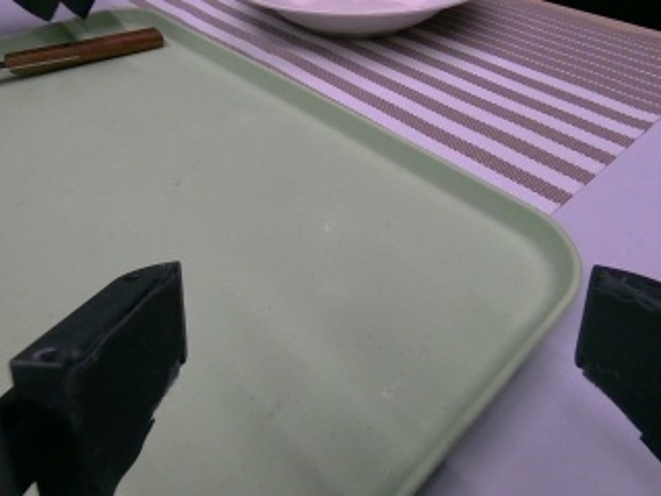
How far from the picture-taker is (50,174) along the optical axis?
224 mm

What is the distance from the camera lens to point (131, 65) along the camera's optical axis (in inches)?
12.01

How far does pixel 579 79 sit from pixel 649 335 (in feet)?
0.877

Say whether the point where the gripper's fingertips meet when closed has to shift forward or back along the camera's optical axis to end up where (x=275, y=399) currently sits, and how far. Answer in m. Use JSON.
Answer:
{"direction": "forward", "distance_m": 0.029}

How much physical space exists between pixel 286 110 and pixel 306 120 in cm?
1.7

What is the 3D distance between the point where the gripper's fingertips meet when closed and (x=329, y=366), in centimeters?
5.0

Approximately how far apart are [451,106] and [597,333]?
0.205m

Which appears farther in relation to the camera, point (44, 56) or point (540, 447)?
point (44, 56)

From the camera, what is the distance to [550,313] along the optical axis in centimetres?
15.1

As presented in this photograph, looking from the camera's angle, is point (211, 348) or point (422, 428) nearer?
point (422, 428)

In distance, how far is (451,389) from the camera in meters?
0.141

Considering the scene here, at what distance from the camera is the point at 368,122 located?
0.750ft

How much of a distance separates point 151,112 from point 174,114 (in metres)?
0.015

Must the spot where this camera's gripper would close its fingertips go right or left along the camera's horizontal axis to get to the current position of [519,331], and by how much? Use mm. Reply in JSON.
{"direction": "right", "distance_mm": 55}

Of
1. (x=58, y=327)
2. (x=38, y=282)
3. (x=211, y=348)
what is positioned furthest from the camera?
(x=38, y=282)

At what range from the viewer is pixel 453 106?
10.38 inches

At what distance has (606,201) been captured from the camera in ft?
0.674

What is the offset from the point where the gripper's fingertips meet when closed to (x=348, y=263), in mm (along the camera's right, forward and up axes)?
(-3, 66, 0)

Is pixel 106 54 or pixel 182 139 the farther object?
pixel 106 54

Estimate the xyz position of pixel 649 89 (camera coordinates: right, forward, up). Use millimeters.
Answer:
(200, 276, 99)

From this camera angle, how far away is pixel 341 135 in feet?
0.782

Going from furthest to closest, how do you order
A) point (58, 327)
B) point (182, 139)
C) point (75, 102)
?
point (75, 102)
point (182, 139)
point (58, 327)

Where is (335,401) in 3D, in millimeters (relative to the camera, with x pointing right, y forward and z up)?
(2, 140, -48)

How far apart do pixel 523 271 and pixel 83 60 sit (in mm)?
309

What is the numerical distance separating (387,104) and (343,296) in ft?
0.481

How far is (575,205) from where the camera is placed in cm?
20.4

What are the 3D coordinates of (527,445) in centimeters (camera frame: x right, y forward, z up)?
(5.8, 13.1, -5.8)
